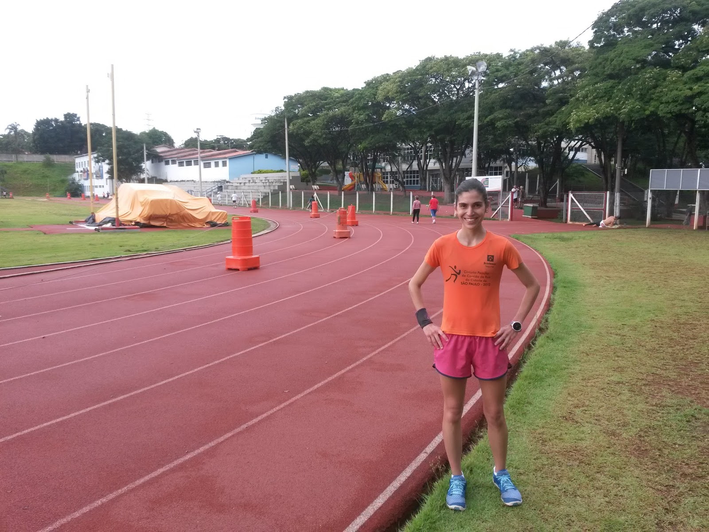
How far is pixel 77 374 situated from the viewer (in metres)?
5.84

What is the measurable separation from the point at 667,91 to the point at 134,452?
23.5m

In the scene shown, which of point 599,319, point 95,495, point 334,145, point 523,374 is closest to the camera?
point 95,495

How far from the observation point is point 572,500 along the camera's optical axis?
10.4 ft

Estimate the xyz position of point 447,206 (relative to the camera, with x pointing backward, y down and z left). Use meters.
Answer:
(-39.66, -4.45, -6.93)

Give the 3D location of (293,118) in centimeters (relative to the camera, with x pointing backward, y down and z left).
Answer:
(-5159, -1436, 596)

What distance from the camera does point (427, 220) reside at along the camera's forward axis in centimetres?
3058

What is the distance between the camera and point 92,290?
34.3 feet

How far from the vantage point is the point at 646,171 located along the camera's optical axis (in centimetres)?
4797

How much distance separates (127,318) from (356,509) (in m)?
6.15

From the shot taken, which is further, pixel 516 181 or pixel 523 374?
pixel 516 181

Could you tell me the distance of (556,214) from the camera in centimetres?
3047

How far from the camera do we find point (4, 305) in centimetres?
918

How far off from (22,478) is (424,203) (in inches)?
1434

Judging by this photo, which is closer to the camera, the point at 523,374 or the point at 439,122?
the point at 523,374

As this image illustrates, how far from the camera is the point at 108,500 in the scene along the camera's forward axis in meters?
3.45

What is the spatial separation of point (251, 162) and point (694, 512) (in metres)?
67.8

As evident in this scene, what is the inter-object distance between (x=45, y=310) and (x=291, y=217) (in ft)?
80.2

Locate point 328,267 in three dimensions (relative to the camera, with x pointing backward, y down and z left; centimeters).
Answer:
(-1323, 4, 65)

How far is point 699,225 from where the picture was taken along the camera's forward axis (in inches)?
865

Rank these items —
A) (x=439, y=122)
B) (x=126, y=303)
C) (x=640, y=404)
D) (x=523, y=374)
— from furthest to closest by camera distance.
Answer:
1. (x=439, y=122)
2. (x=126, y=303)
3. (x=523, y=374)
4. (x=640, y=404)

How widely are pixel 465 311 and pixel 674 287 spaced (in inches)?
321

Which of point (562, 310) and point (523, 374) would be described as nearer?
point (523, 374)
